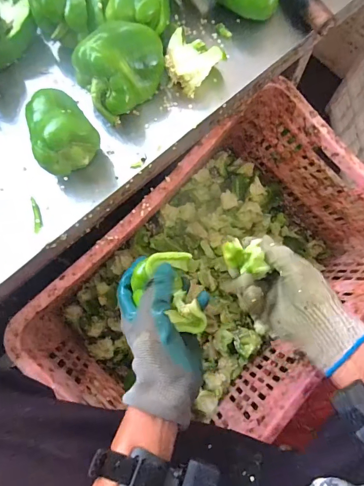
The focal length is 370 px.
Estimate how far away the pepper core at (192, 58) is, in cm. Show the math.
Endpoints: (220, 48), (183, 93)
Physical size ≈ 7.0 cm
Apparent size = √((220 − 183)² + (93 − 48)²) = 58 px
Depth = focal length × physical size / apparent size = 370 × 7.0 / 58 = 44.7 cm
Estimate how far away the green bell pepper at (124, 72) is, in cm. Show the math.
Endpoints: (81, 86), (155, 32)
Physical size ≈ 10.5 cm
Apparent size = √((155 − 81)² + (86 − 32)²) = 92 px
Depth = focal length × physical size / apparent size = 370 × 10.5 / 92 = 42.2 cm
